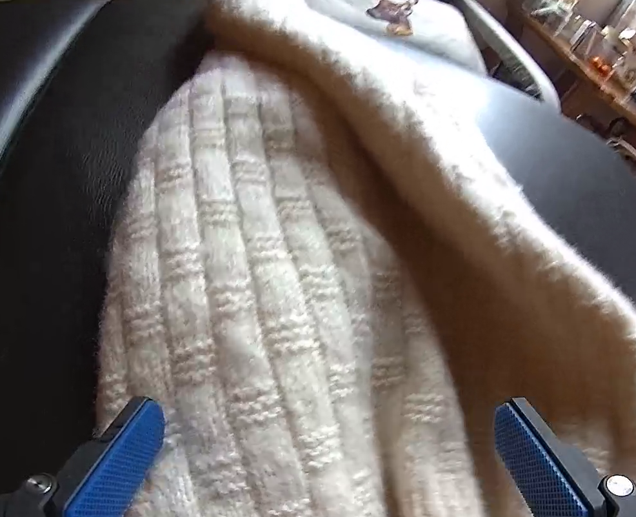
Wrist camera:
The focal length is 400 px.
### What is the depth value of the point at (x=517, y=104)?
47.8cm

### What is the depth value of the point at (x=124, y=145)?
22.3cm

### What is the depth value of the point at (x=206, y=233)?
14.4cm

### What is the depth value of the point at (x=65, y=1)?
30.4cm

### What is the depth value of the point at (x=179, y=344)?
12.4cm

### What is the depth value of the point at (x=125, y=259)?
13.9cm

